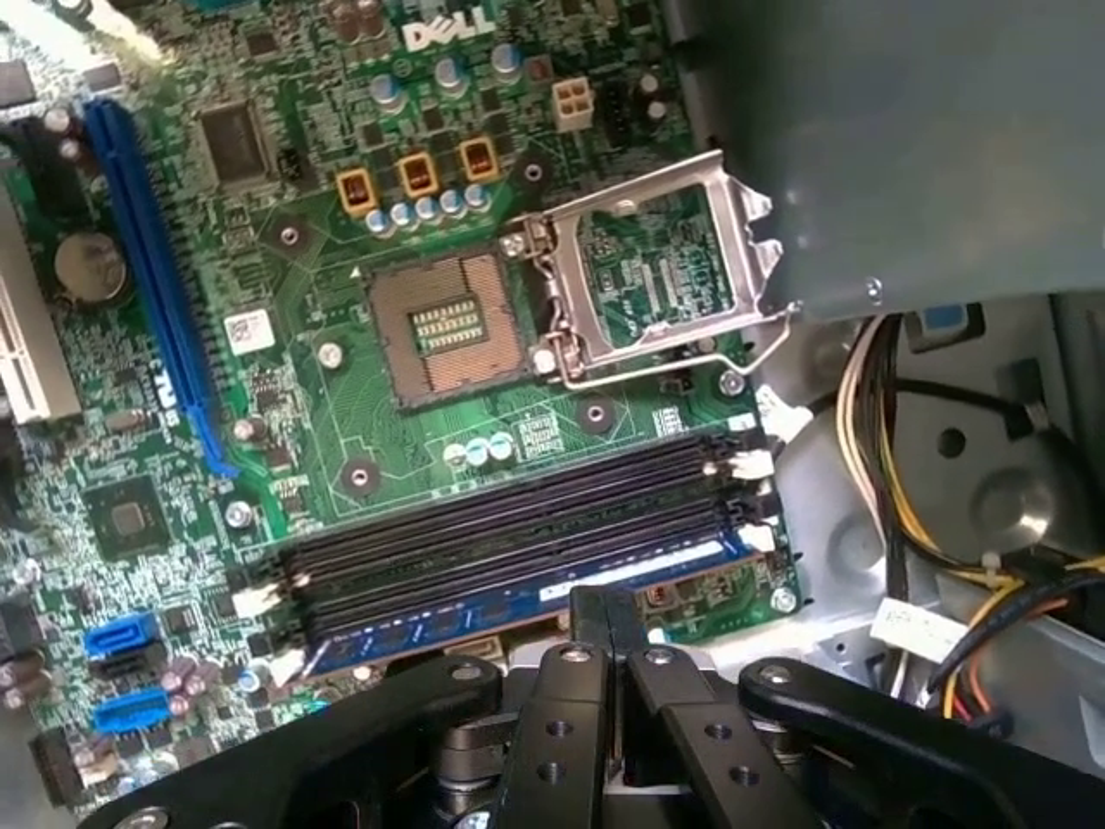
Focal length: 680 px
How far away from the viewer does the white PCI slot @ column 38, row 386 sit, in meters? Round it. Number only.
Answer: 0.19
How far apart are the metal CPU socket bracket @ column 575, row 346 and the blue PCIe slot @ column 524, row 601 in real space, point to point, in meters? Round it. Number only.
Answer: 0.08
